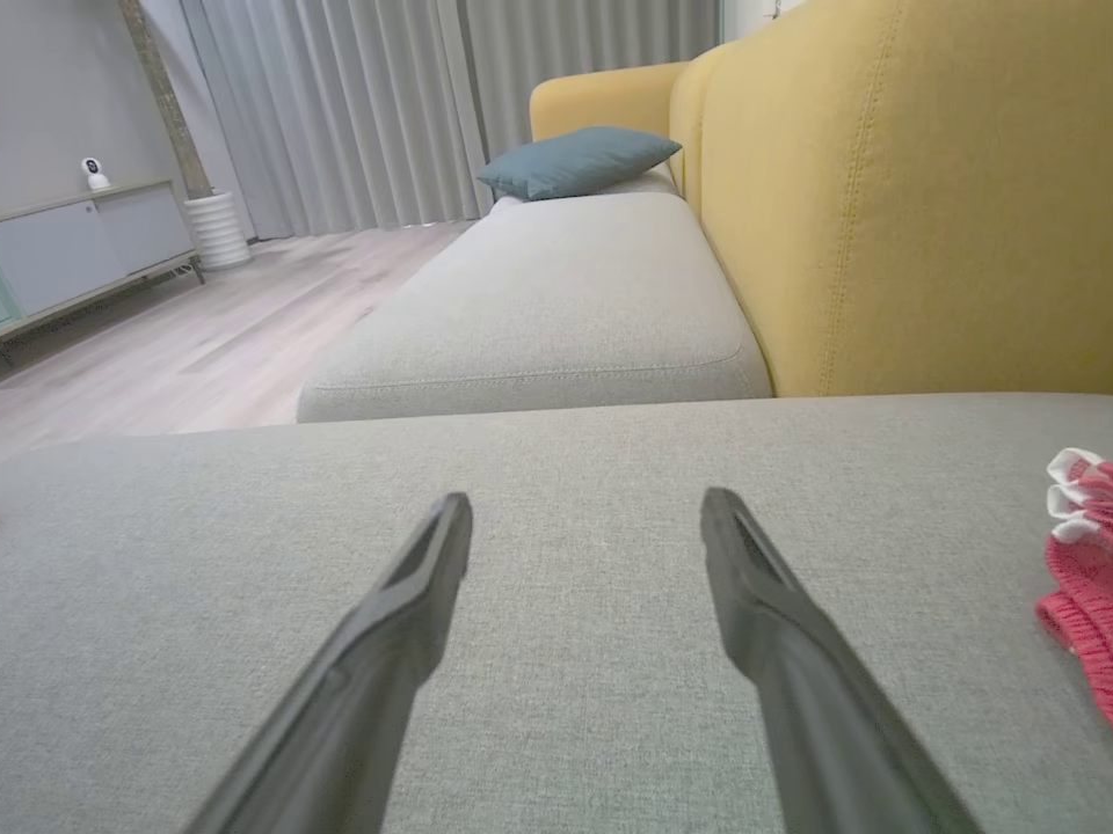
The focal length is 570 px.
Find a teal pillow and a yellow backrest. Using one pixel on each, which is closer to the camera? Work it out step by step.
Teal pillow: at (574, 163), depth ≈ 157.6 cm
Yellow backrest: at (961, 146), depth ≈ 42.1 cm
Compare the depths: 42.1 < 157.6
Closer to the camera: yellow backrest
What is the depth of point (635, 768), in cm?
20.1
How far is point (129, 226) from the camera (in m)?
2.46
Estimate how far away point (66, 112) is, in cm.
247.5
